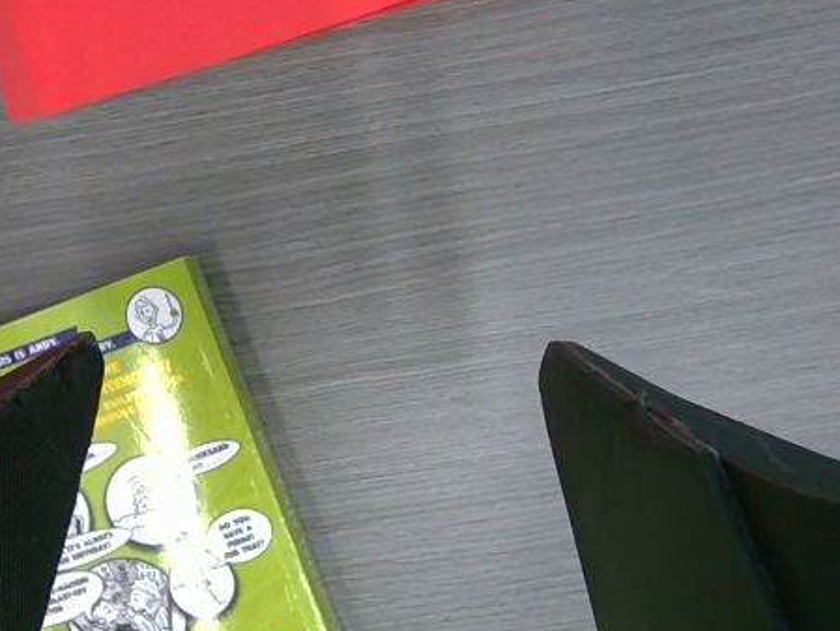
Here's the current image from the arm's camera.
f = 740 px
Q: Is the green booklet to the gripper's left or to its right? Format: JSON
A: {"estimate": "left"}
